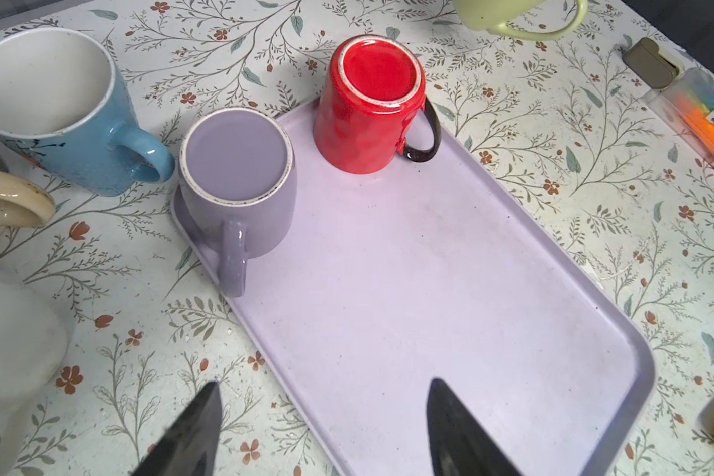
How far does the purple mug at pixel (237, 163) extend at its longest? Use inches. Probably 4in.
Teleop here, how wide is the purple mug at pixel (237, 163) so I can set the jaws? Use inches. My estimate is 3in.
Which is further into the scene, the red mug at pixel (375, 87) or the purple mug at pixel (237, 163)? My answer is the red mug.
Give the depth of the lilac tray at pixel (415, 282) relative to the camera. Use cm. The lilac tray at pixel (415, 282) sits about 30cm away.
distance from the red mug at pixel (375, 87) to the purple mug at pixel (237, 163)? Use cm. Around 12cm.
